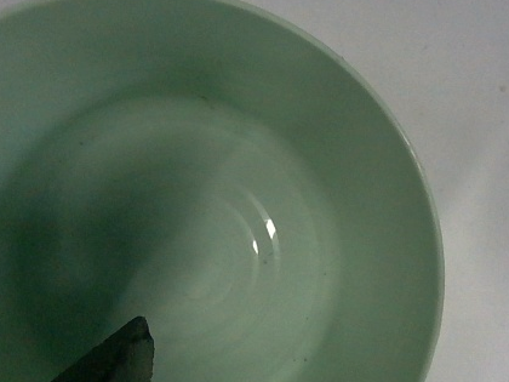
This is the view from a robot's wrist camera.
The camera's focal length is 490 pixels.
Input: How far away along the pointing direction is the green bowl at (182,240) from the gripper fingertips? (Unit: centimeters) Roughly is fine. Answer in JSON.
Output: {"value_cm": 4}
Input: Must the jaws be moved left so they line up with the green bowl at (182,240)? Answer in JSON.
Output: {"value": true}
